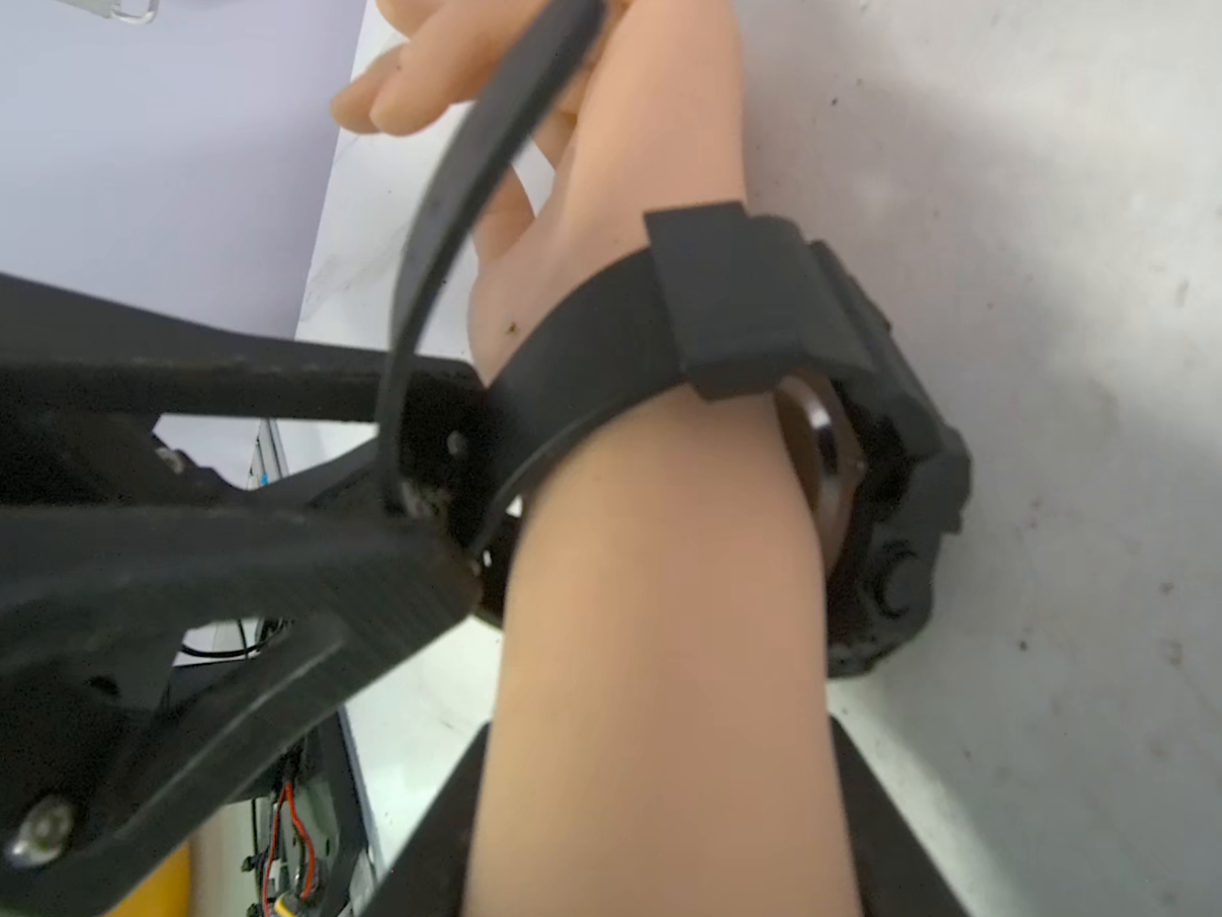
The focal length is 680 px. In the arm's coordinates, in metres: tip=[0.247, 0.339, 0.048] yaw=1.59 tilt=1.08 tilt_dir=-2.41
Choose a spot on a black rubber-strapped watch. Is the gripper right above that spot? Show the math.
Black rubber-strapped watch: pixel (736, 311)
Going straight down, the gripper lands at: (829, 718)
Error right in the picture ≈ 0.032 m (as if seen from straight overhead; perspective puts the point's pixel left of the landing spot)
Error up in the picture ≈ 0.049 m
Picture right, in the arm's axes = (cos(yaw), sin(yaw)) = (cos(1.59), sin(1.59)) = (-0.019, 1.000)
Picture up, in the arm's axes = (-sin(yaw), cos(yaw)) = (-1.000, -0.019)
Move = error right * picture right + error up * picture up = 0.032 * (-0.019, 1.000) + 0.049 * (-1.000, -0.019) = (-0.050, 0.031) m
Goal = tip + move = (0.247, 0.339) + (-0.050, 0.031) = (0.197, 0.370) m
Distance to move = sqrt((-0.050)^2 + 0.031^2) = 0.059 m
Lined up (within 0.02 m)? 0.059 >= 0.02, so no
